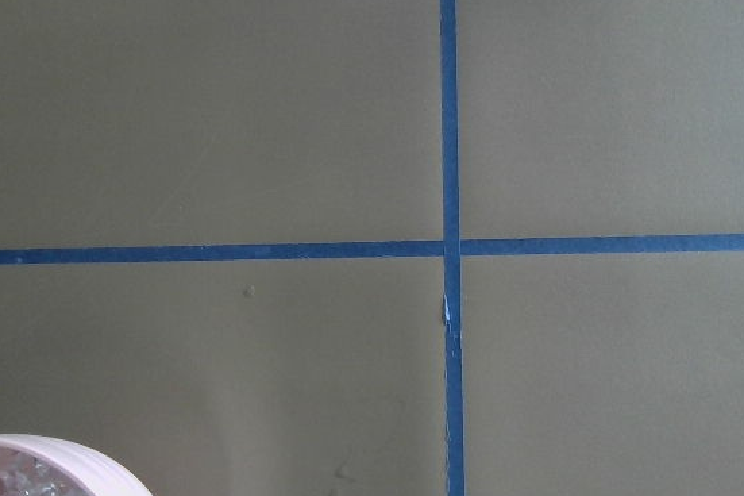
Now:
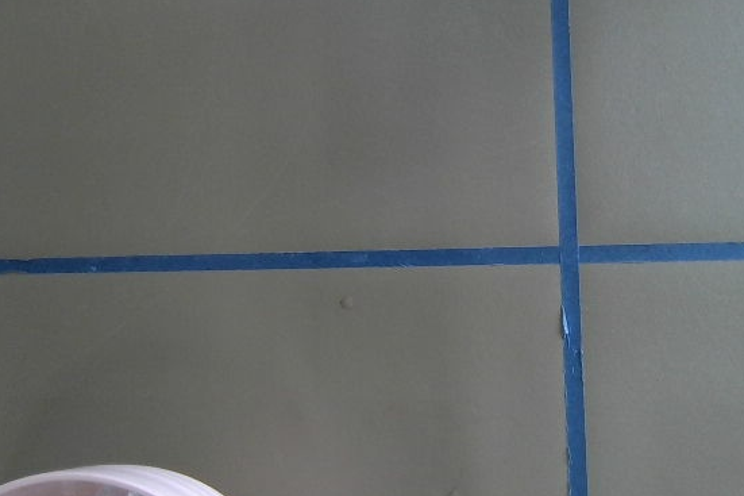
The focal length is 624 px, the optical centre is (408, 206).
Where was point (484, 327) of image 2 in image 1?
[373, 314]
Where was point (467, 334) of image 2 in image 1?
[358, 321]
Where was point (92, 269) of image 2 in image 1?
[17, 260]
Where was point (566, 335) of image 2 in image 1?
[447, 322]
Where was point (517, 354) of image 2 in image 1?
[403, 339]
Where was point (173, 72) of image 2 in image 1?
[98, 79]
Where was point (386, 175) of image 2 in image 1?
[289, 174]
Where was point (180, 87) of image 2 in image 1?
[103, 92]
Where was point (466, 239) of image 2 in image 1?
[359, 234]
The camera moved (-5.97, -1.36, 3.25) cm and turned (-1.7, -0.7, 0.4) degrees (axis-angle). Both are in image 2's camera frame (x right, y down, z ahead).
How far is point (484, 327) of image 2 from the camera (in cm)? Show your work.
Same point in image 1: (373, 314)
Lens distortion: small
With the camera's turn undone = (373, 314) rotated by (1.7, 0.7, -0.4) degrees = (381, 295)
Shift in x = 381 - 484 = -103 px
Pixels from centre = 381 - 408 = -27 px
Depth = (focal length * move right - pixels from centre * move ahead) / shift = (624 * (-5.97) - (-27) * 3.25) / (-103) = (-3725.28 - (-87.75)) / (-103) = -3637.53 / (-103) = 35.3 cm
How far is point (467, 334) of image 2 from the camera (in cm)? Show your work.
Same point in image 1: (358, 321)
Lens distortion: small
With the camera's turn undone = (358, 321) rotated by (1.7, 0.7, -0.4) degrees = (367, 302)
Shift in x = 367 - 467 = -100 px
Pixels from centre = 367 - 408 = -41 px
Depth = (focal length * move right - pixels from centre * move ahead) / shift = (624 * (-5.97) - (-41) * 3.25) / (-100) = (-3725.28 - (-133.25)) / (-100) = -3592.03 / (-100) = 35.9 cm
